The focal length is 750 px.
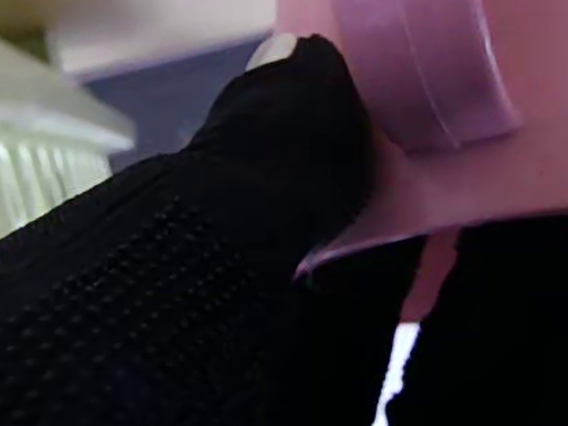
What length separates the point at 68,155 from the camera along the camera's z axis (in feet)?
0.99

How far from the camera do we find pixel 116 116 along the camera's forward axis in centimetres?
35.7

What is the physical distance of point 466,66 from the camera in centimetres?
9.6

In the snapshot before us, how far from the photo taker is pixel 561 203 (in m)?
0.10

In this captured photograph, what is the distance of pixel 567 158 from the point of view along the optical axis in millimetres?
102

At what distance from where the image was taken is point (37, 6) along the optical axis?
13.34 inches

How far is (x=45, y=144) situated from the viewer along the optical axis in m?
0.27

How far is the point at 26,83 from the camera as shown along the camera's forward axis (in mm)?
215

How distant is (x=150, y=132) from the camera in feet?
2.07
